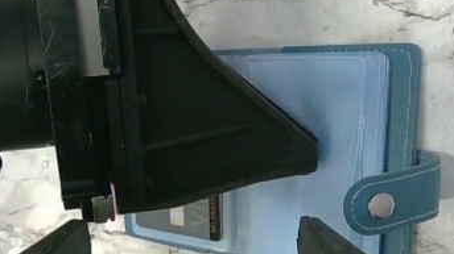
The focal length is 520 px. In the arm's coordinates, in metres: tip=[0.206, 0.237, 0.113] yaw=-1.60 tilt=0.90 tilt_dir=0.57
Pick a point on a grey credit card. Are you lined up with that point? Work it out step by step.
Grey credit card: pixel (199, 219)
Going straight down, the gripper lands at: (328, 176)
Gap right in the image ~ -0.063 m
Gap up in the image ~ -0.027 m
Image right, in the arm's axes = (cos(yaw), sin(yaw)) = (cos(-1.60), sin(-1.60)) = (-0.029, -1.000)
Image up, in the arm's axes = (-sin(yaw), cos(yaw)) = (1.000, -0.029)
Move = gap right * image right + gap up * image up = -0.063 * (-0.029, -1.000) + (-0.027) * (1.000, -0.029) = (-0.025, 0.064) m
New position = tip + move = (0.206, 0.237) + (-0.025, 0.064) = (0.181, 0.301) m
Length of the move = sqrt((-0.025)**2 + 0.064**2) = 0.069 m
Lined up (within 0.02 m)? 0.069 >= 0.02, so no
